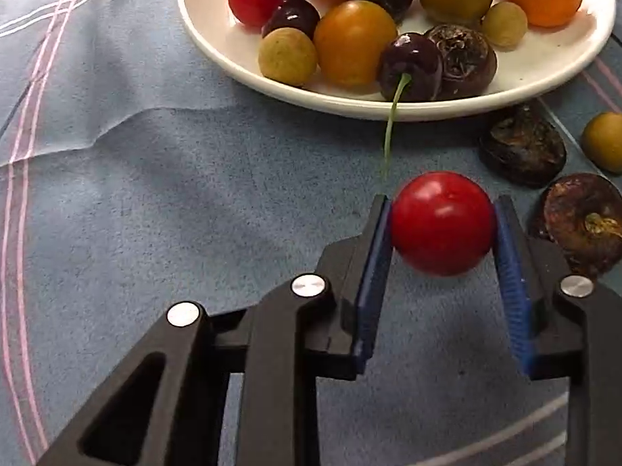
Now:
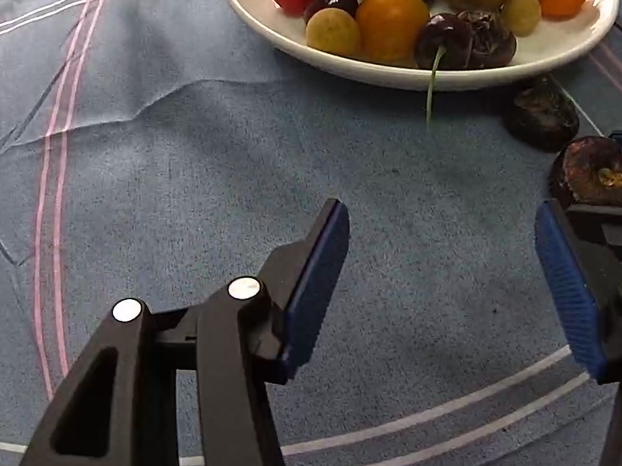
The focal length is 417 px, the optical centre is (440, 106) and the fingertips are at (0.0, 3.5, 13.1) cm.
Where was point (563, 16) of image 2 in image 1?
[552, 27]
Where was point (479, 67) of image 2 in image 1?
[451, 95]
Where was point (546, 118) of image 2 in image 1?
[528, 153]
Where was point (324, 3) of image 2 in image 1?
[282, 19]
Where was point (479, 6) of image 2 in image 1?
[456, 18]
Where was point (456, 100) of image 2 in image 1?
[426, 131]
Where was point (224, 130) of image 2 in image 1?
[174, 165]
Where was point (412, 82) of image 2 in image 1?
[374, 113]
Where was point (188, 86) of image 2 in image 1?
[140, 115]
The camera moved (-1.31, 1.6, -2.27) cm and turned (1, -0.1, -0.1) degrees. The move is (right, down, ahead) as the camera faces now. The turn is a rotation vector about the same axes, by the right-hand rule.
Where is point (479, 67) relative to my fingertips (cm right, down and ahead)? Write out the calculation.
Same point in image 1: (451, 95)
Lens distortion: small
With the camera's turn undone = (451, 95) rotated by (-1, 0.1, 0.1) degrees = (452, 102)
Disparity in y = 102 - 67 = 35 px
Pixels from centre = 102 - 106 = -4 px
Depth = (focal length * move down - pixels from centre * move ahead) / disparity = (417 * 1.6 - (-4) * (-2.27)) / 35 = (667.2 - 9.08) / 35 = 658.12 / 35 = 18.8 cm
Right of the camera = (x - centre x) * depth / focal length = (479 - 440) * 18.8 / 417 = 1.8 cm
Down from the camera = (y - centre y) * depth / focal length = (67 - 106) * 18.8 / 417 = -1.8 cm
From the fingertips = (right, down, depth) - fingertips = (1.8, -1.8, 18.8) - (0.0, 3.5, 13.1) = (1.8, -5.3, 5.7) cm
Between the fingers? no
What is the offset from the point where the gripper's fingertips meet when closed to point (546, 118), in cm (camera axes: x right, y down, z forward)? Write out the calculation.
Same point in image 1: (528, 153)
Lens distortion: small
With the camera's turn undone = (528, 153) rotated by (-1, 0.1, 0.1) degrees = (529, 161)
Disparity in y = 161 - 118 = 43 px
Pixels from centre = 161 - 106 = 55 px
Depth = (focal length * move down - pixels from centre * move ahead) / disparity = (417 * 1.6 - 55 * (-2.27)) / 43 = (667.2 - (-124.85)) / 43 = 792.05 / 43 = 18.4 cm
Right of the camera = (x - centre x) * depth / focal length = (546 - 440) * 18.4 / 417 = 4.7 cm
Down from the camera = (y - centre y) * depth / focal length = (118 - 106) * 18.4 / 417 = 0.5 cm
From the fingertips = (right, down, depth) - fingertips = (4.7, 0.5, 18.4) - (0.0, 3.5, 13.1) = (4.7, -3.0, 5.3) cm
Between the fingers? no
